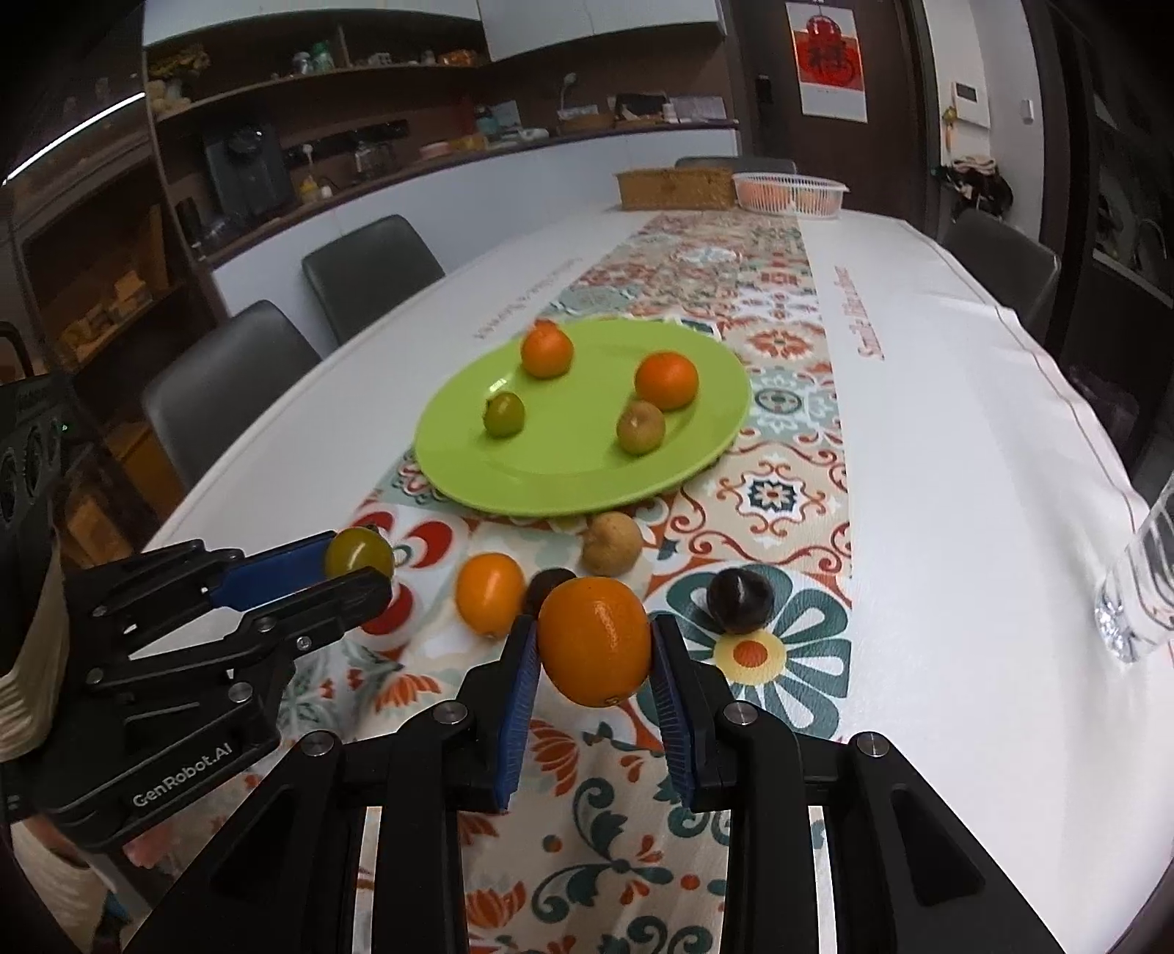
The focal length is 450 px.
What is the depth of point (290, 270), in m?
0.791
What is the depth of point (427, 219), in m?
1.144
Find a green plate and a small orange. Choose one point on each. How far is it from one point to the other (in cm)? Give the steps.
Green plate: at (564, 465), depth ≈ 25.7 cm
Small orange: at (666, 376), depth ≈ 26.1 cm
Gap across the image ≈ 8.1 cm
Depth gap = 26.1 − 25.7 = 0.4 cm
Distance = √(gap across the image² + depth gap²) = √(8.1² + 0.4²) = 8.1 cm
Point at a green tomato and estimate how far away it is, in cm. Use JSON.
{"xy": [356, 548], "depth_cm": 14.0}
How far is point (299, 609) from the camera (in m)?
0.110
